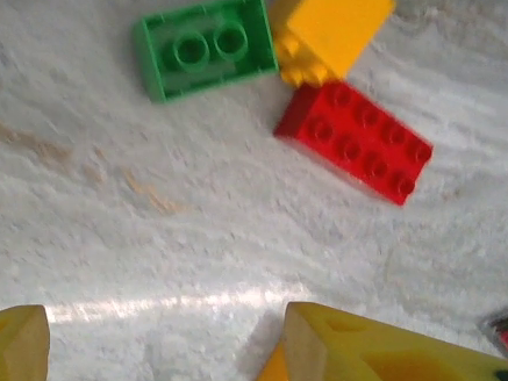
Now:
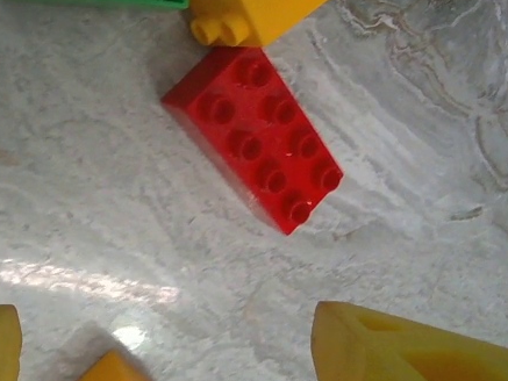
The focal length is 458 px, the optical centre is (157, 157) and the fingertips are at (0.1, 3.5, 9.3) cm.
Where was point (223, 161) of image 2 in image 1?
[333, 164]
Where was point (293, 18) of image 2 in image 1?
[356, 50]
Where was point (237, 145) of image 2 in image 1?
[341, 151]
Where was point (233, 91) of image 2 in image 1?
[326, 114]
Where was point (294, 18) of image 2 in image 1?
[357, 50]
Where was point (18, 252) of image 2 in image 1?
[203, 271]
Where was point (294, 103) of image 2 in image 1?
[375, 107]
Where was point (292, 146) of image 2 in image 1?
[384, 139]
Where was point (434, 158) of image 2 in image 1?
out of view
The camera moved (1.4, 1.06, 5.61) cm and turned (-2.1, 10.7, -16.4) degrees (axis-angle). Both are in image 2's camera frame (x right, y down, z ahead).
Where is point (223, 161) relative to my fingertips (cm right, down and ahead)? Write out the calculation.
Match in image 1: (333, 164)
Lens distortion: small
With the camera's turn undone = (333, 164) rotated by (2.1, -10.7, 16.4) degrees = (235, 183)
Parallax in y = 183 − 161 = 22 px
Pixels from centre = 183 − 157 = 26 px
Depth = (focal length × move down − pixels from centre × move ahead) ÷ parallax = (458 × 1.06 − 26 × 5.61) ÷ 22 = (485.48 − 145.86) ÷ 22 = 339.62 ÷ 22 = 15.4 cm
Right of the camera = (x − centre x) × depth ÷ focal length = (223 − 157) × 15.4 ÷ 458 = 2.2 cm
Down from the camera = (y − centre y) × depth ÷ focal length = (161 − 157) × 15.4 ÷ 458 = 0.1 cm
Offset = (right, down, depth) − fingertips = (2.2, 0.1, 15.4) − (0.1, 3.5, 9.3) = (2.1, -3.4, 6.1) cm
Between the fingers? no
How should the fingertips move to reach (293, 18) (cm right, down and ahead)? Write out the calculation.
Match in image 1: (356, 50)
Lens distortion: small
With the camera's turn undone = (356, 50) rotated by (2.1, -10.7, 16.4) degrees = (285, 85)
Parallax in y = 85 − 18 = 67 px
Pixels from centre = 85 − 157 = -72 px
Depth = (focal length × move down − pixels from centre × move ahead) ÷ parallax = (458 × 1.06 − (-72) × 5.61) ÷ 67 = (485.48 − (-403.92)) ÷ 67 = 889.4 ÷ 67 = 13.3 cm
Right of the camera = (x − centre x) × depth ÷ focal length = (293 − 157) × 13.3 ÷ 458 = 3.9 cm
Down from the camera = (y − centre y) × depth ÷ focal length = (18 − 157) × 13.3 ÷ 458 = -4.0 cm
Offset = (right, down, depth) − fingertips = (3.9, -4.0, 13.3) − (0.1, 3.5, 9.3) = (3.8, -7.5, 4.0) cm
Between the fingers? no
